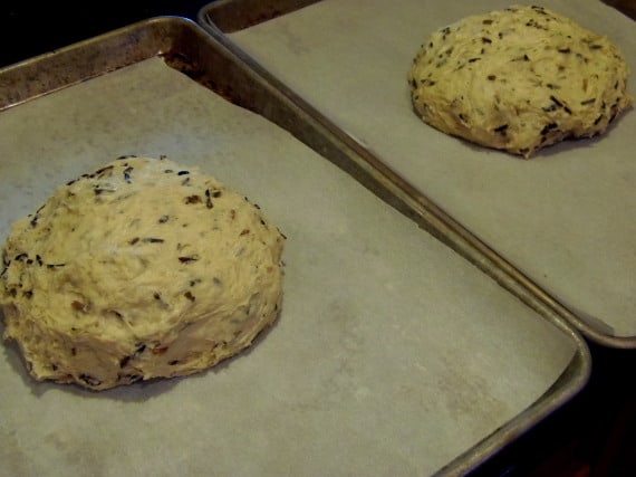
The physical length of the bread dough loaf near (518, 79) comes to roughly 18.5 centimeters.
